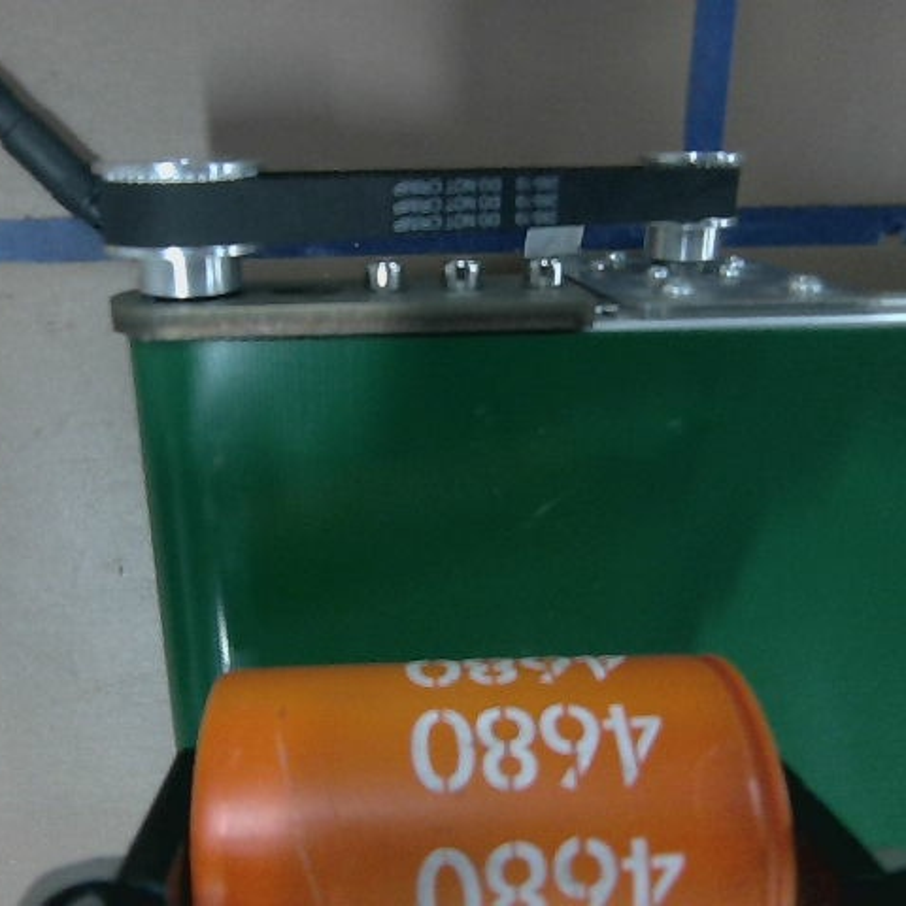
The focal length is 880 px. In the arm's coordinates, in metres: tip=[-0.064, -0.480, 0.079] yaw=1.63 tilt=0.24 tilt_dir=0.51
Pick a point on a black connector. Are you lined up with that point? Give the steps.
Black connector: at (27, 136)
Going straight down, the gripper lands at: (411, 560)
Gap right in the picture ≈ -0.083 m
Gap up in the picture ≈ 0.113 m
Picture right, in the arm's axes = (cos(yaw), sin(yaw)) = (cos(1.63), sin(1.63)) = (-0.059, 0.998)
Picture up, in the arm's axes = (-sin(yaw), cos(yaw)) = (-0.998, -0.059)
Move = gap right · picture right + gap up · picture up = -0.083 · (-0.059, 0.998) + 0.113 · (-0.998, -0.059) = (-0.108, -0.090) m
Target = tip + move = (-0.064, -0.480) + (-0.108, -0.090) = (-0.172, -0.570) m
Distance to move = √((-0.108)² + (-0.090)²) = 0.141 m
Lined up (within 0.02 m)? 0.141 ≥ 0.02, so no
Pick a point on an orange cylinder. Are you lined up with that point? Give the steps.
Orange cylinder: at (504, 782)
Going straight down, the gripper lands at: (411, 560)
Gap right in the picture ≈ -0.001 m
Gap up in the picture ≈ 0.023 m (as if seen from straight overhead; perspective puts the point's pixel below the landing spot)
Picture right, in the arm's axes = (cos(yaw), sin(yaw)) = (cos(1.63), sin(1.63)) = (-0.059, 0.998)
Picture up, in the arm's axes = (-sin(yaw), cos(yaw)) = (-0.998, -0.059)
Move = gap right · picture right + gap up · picture up = -0.001 · (-0.059, 0.998) + 0.023 · (-0.998, -0.059) = (-0.023, -0.002) m
Target = tip + move = (-0.064, -0.480) + (-0.023, -0.002) = (-0.087, -0.482) m
Distance to move = √((-0.023)² + (-0.002)²) = 0.023 m
Lined up (within 0.02 m)? 0.023 ≥ 0.02, so no
